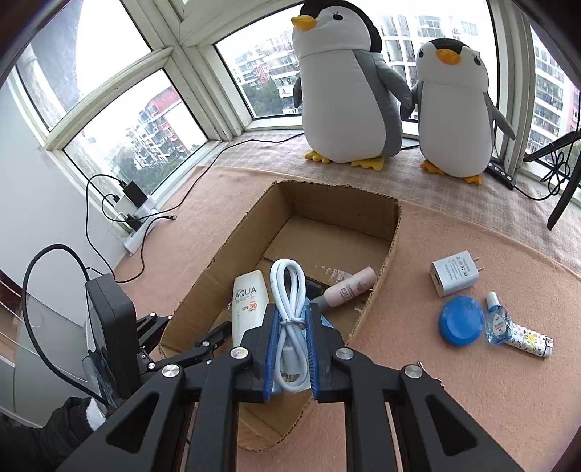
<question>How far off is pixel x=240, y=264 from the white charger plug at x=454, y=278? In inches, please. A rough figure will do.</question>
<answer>10</answer>
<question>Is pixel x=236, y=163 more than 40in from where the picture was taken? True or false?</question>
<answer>false</answer>
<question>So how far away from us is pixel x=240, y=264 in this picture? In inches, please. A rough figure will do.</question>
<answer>11</answer>
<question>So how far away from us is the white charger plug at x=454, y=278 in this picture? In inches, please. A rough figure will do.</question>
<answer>7</answer>
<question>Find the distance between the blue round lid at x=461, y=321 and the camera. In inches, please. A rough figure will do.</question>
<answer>6</answer>
